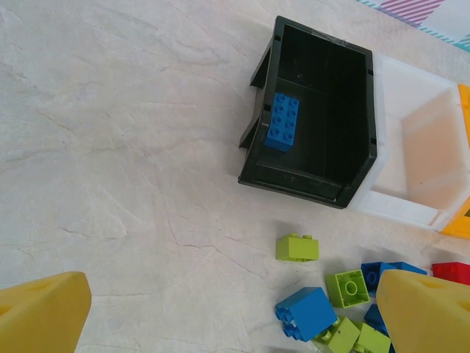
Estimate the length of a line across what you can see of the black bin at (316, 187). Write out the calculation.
Real size ≈ 18.4 cm
Edges: (298, 197), (338, 38)
Size in the image = √((338 − 298)² + (197 − 38)²) = 164 px
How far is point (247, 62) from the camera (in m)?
0.379
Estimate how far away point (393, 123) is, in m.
0.408
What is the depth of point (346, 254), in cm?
31.9
